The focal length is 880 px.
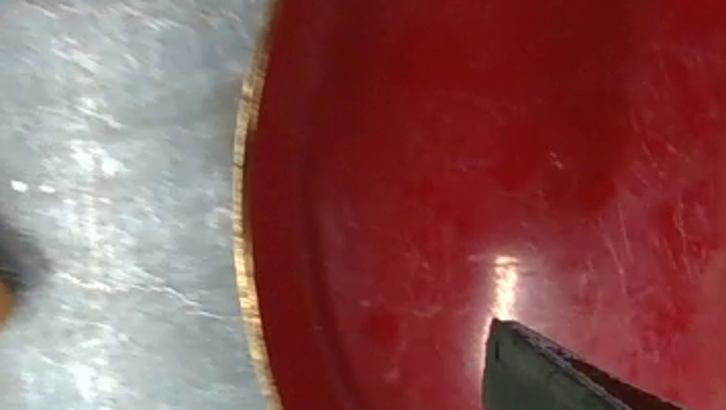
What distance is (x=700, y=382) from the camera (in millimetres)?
217

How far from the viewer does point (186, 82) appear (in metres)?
0.206

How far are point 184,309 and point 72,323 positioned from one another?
3.2 cm

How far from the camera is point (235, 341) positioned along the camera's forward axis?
22.5cm

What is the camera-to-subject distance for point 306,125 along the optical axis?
195mm

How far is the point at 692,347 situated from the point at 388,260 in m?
0.072

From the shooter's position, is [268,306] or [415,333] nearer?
[268,306]

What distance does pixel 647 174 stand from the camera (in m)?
0.204

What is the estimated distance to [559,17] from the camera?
7.68 inches

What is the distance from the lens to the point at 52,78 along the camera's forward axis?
0.207m

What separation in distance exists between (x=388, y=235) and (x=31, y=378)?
10.7 centimetres

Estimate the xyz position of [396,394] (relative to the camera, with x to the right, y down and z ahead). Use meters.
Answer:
(0.008, 0.047, 0.220)

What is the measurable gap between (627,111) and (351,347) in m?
0.082

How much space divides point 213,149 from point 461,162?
5.8 cm

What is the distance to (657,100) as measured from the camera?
0.655 ft

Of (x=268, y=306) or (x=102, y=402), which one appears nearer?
(x=268, y=306)

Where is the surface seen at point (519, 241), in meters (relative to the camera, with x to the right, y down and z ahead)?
(0.035, 0.009, 0.209)

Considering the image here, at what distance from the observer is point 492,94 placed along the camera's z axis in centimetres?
19.9

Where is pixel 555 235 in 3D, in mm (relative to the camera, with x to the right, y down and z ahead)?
(43, 7, 208)

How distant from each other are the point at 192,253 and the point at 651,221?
107mm
